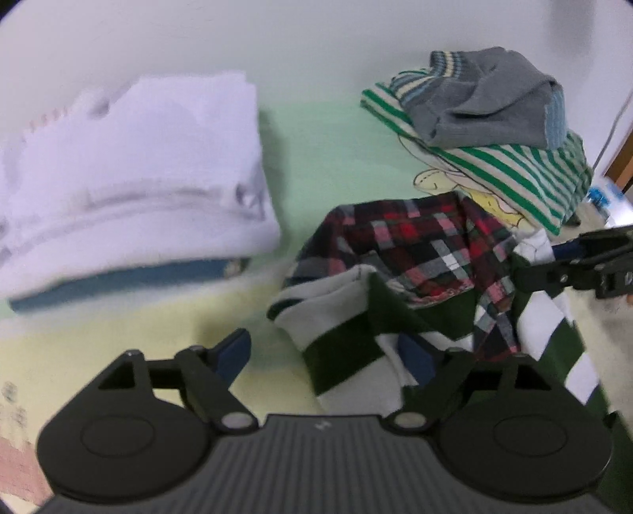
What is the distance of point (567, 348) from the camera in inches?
6.07

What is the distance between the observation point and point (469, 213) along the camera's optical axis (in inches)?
8.95

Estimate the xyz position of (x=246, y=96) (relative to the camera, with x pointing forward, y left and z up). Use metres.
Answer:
(0.189, 0.059, 0.125)

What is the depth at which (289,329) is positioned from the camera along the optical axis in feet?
0.514

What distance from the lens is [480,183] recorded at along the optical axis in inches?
11.48

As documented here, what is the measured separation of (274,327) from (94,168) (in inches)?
6.27

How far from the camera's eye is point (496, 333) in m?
0.178

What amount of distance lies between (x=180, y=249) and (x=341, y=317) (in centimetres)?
9.9

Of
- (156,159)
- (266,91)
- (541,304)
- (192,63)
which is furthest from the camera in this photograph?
(266,91)

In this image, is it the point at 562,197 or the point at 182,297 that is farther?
the point at 562,197

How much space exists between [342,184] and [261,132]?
0.412ft

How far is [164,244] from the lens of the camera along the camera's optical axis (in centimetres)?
15.1

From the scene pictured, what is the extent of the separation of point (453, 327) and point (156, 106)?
10.53 inches

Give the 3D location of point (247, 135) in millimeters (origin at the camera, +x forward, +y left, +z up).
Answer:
(171, 50, 82)

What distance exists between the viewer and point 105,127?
15.3cm

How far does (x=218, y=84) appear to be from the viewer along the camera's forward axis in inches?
7.63

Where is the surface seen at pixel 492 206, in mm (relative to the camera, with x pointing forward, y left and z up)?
(269, -175, 60)

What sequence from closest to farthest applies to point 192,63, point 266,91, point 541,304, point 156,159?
point 156,159 → point 541,304 → point 192,63 → point 266,91

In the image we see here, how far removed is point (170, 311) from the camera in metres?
0.176

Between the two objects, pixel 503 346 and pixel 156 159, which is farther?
pixel 503 346

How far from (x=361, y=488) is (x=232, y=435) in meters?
0.031

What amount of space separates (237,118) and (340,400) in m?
0.187

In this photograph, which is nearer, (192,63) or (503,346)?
(503,346)
